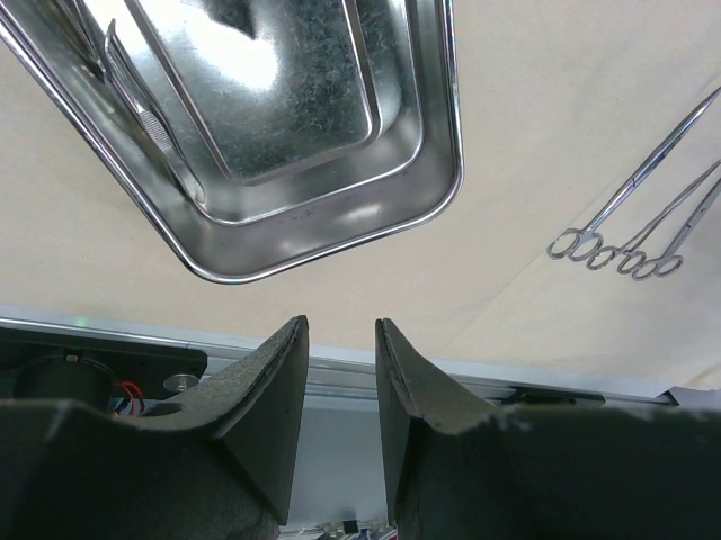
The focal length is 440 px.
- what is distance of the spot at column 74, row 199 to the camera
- 24.4 cm
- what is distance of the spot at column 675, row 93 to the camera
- 28.2 cm
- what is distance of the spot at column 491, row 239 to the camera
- 34.6 cm
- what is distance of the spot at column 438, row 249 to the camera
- 34.1 cm
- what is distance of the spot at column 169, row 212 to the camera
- 22.4 cm
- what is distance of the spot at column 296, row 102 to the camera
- 23.2 cm
